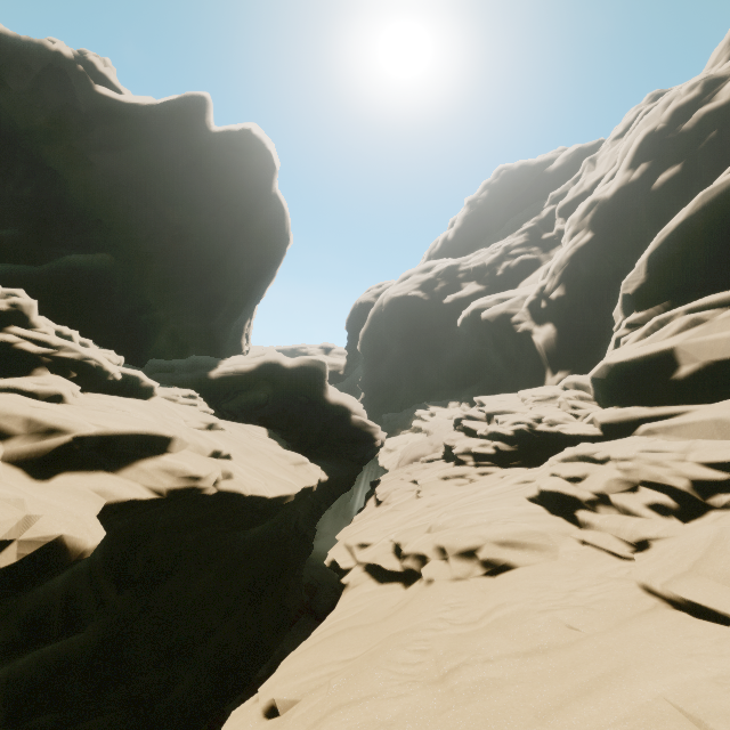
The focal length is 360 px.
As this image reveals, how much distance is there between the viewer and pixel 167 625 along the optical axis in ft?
34.2

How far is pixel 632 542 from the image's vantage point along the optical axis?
23.9 ft

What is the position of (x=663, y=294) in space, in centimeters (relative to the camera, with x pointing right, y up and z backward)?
(1153, 271, -1411)

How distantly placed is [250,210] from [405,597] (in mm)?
32180

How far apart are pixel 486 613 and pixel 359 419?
1456cm

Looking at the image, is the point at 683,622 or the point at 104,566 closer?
the point at 683,622

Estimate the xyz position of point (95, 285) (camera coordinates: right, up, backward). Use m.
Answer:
(-18.67, 5.49, -25.27)

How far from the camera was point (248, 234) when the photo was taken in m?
32.9

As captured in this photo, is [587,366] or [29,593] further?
[587,366]

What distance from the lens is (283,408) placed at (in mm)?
20266

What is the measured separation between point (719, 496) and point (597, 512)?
2241mm

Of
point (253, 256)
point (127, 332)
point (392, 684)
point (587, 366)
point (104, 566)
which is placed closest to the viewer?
point (392, 684)

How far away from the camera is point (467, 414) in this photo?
19281 mm

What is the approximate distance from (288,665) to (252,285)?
1363 inches

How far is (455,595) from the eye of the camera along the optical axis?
7.10 meters

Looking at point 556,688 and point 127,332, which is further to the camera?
point 127,332

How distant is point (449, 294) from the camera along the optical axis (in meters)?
58.8

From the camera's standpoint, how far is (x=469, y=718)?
397cm

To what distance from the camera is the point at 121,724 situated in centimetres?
968

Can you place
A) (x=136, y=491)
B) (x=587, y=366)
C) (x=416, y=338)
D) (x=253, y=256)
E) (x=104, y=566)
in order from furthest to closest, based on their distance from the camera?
(x=416, y=338) > (x=253, y=256) > (x=587, y=366) > (x=104, y=566) > (x=136, y=491)

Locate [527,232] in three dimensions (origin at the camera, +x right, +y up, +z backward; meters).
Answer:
(26.05, 21.30, -58.50)

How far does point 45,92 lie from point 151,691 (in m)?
38.3

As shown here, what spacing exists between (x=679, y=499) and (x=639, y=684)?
17.7ft
